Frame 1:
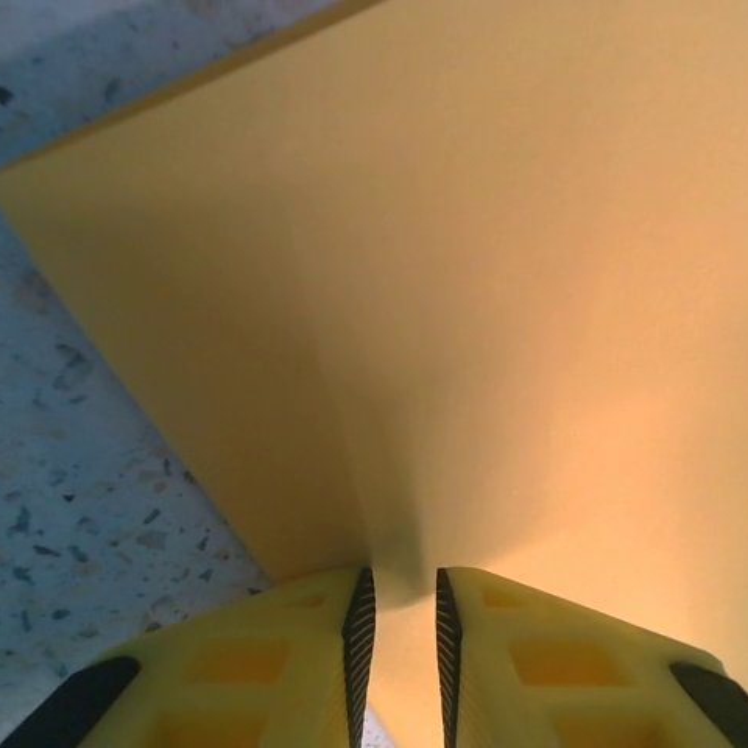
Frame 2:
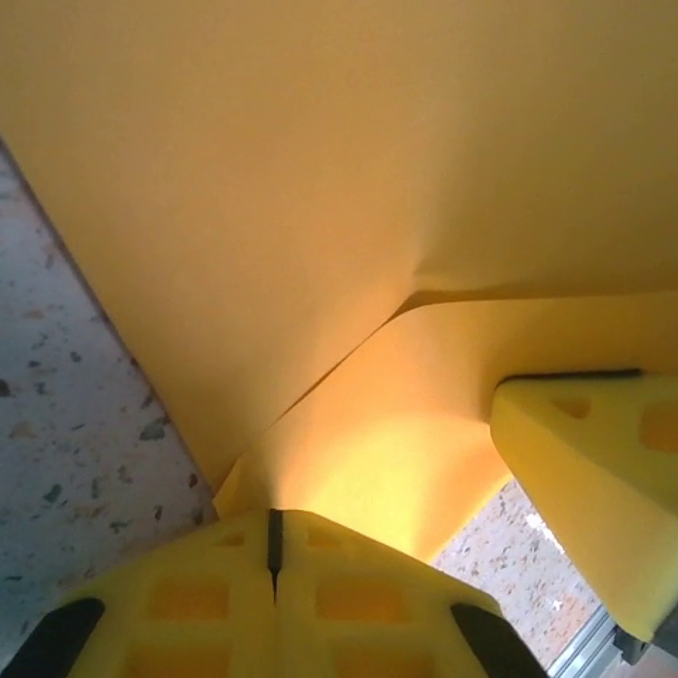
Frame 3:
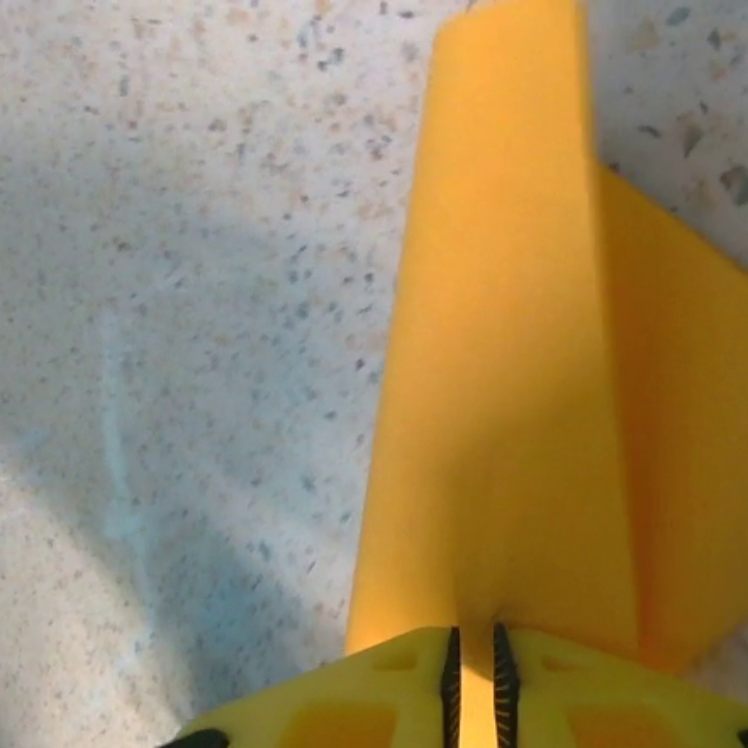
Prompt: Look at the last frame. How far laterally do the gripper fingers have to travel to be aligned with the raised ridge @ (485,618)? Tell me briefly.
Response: 1 mm right, approximately.

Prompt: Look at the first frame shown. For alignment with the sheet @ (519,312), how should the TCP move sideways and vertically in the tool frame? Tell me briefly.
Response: Go 16 mm right and 42 mm up.

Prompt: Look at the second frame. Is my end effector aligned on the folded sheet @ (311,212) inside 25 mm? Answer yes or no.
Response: No.

